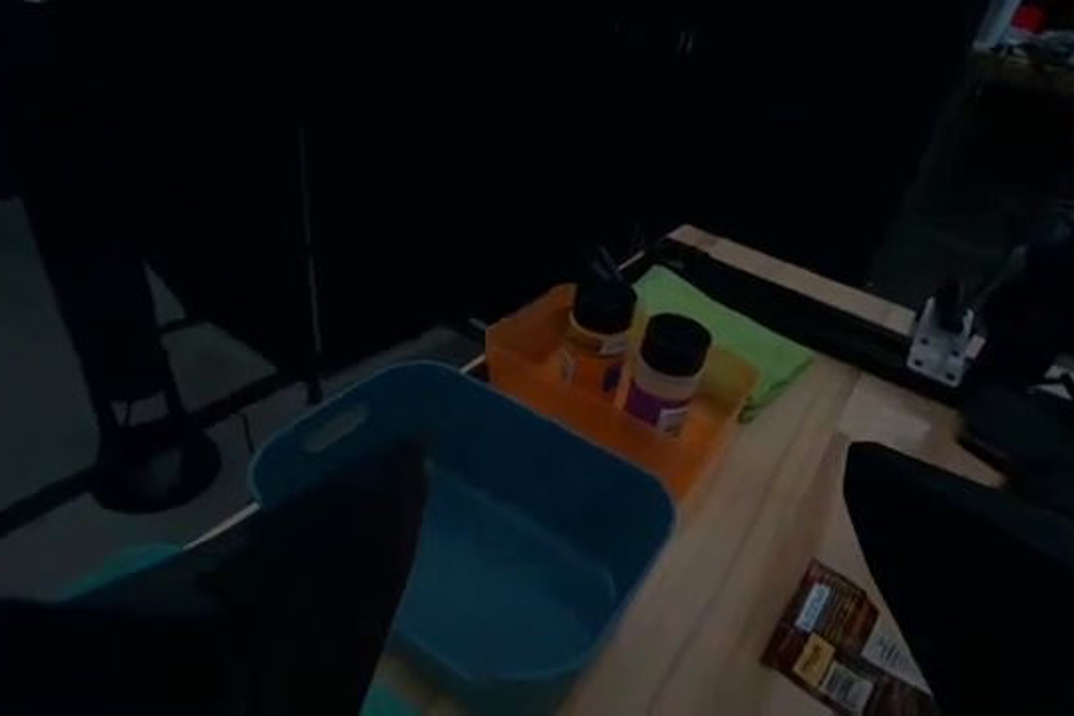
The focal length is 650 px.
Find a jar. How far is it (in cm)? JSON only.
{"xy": [675, 339], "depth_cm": 43.5}
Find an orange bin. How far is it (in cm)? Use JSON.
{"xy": [526, 337], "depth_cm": 52.2}
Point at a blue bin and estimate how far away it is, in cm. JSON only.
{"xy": [547, 528], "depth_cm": 42.0}
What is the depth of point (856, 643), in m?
0.378
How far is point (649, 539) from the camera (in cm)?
35.9
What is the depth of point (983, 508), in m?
0.080
